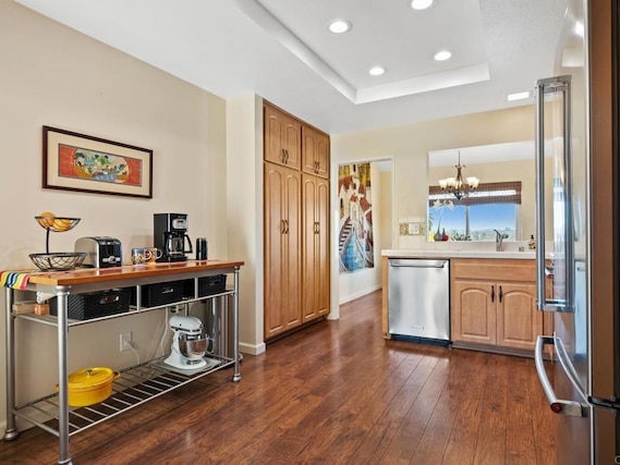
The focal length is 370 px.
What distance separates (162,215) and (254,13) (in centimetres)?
147

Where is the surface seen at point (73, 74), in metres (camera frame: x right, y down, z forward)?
(-1.49, -1.00, 2.31)

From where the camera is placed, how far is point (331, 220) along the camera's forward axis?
185 inches

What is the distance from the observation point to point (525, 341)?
3.20 meters

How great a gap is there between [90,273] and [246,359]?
1.69 metres

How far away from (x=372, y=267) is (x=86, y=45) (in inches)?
223

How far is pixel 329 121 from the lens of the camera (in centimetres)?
419

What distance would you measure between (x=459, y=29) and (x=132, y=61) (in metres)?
2.36

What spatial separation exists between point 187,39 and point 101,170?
1.05 meters

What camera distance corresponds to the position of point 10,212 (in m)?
2.01

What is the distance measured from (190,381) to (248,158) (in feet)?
6.30

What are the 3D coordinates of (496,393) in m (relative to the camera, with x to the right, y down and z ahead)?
(1.25, 1.08, 2.51)

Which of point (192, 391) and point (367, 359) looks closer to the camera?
point (192, 391)

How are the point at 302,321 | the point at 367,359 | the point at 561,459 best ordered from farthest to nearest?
1. the point at 302,321
2. the point at 367,359
3. the point at 561,459

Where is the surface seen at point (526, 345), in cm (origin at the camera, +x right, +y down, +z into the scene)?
(185, 97, 319)

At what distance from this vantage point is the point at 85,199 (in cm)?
239

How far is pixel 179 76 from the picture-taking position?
303cm

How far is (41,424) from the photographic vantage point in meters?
1.87

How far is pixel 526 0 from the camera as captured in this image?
210 centimetres

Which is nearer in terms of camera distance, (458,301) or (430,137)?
(458,301)

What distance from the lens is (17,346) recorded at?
204 centimetres

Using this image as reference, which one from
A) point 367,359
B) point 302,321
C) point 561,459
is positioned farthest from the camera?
point 302,321
